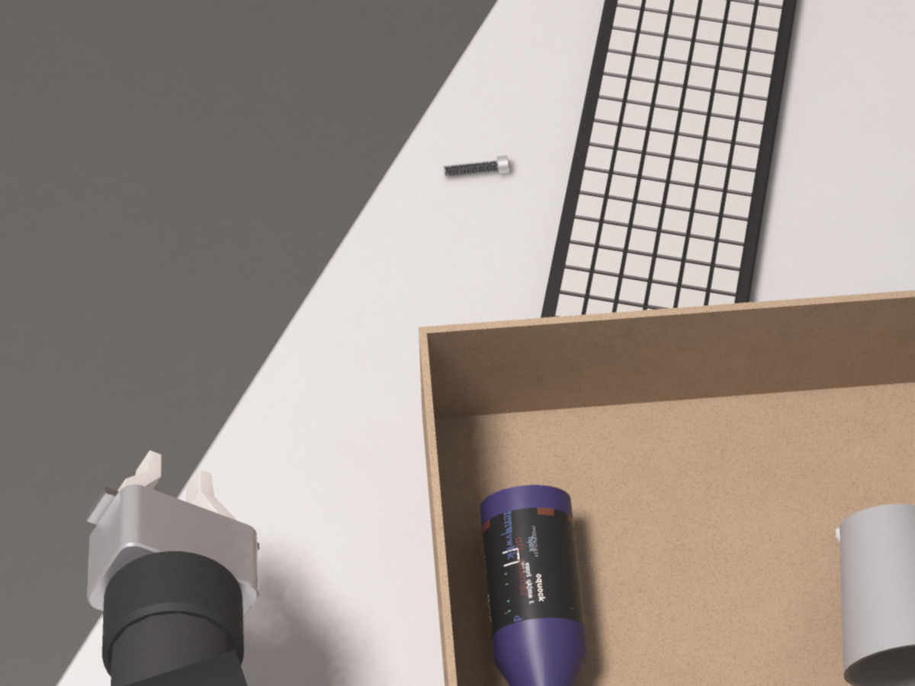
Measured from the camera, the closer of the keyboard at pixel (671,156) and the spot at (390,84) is the keyboard at pixel (671,156).
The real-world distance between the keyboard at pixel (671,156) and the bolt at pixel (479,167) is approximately 0.4 ft.
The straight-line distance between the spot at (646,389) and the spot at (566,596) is 0.5 ft.
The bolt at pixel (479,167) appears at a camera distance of 5.5 ft.
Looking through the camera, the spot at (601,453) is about 5.2 ft away.
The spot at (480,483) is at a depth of 5.1 ft.
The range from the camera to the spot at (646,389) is 5.2 ft.
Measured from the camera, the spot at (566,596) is 4.8 ft away.
